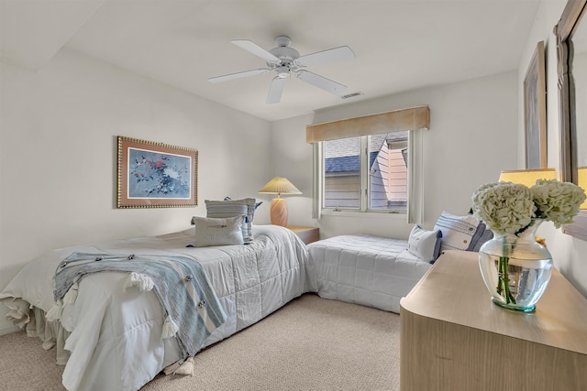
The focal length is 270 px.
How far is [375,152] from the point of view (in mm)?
3820

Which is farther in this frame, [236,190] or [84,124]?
[236,190]

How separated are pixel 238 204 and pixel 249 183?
152cm

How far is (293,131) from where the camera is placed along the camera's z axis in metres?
4.52

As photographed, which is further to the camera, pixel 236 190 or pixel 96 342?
pixel 236 190

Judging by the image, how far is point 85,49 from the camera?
246 centimetres

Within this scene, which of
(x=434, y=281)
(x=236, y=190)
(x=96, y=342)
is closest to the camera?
(x=434, y=281)

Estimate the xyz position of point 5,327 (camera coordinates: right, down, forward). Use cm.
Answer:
(-227, 104, 217)

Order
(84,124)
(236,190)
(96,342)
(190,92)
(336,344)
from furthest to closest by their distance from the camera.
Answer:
(236,190), (190,92), (84,124), (336,344), (96,342)

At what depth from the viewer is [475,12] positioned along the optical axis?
194 cm

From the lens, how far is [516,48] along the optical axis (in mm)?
2414

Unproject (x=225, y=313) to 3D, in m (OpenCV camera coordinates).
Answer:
(-0.51, 0.88, 2.05)

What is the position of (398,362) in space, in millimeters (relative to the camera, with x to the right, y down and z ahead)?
(717, 1140, 1874)

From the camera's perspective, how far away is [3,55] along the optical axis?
6.72 ft

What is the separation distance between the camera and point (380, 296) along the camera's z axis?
8.72ft

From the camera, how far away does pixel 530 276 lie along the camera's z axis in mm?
834

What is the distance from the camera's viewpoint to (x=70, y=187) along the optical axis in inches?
97.3

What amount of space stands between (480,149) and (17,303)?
449cm

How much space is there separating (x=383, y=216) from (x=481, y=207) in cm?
290

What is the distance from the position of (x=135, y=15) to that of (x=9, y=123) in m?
1.32

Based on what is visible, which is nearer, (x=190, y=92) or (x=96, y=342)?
(x=96, y=342)

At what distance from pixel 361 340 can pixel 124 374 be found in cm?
159

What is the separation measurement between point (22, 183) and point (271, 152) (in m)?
3.19
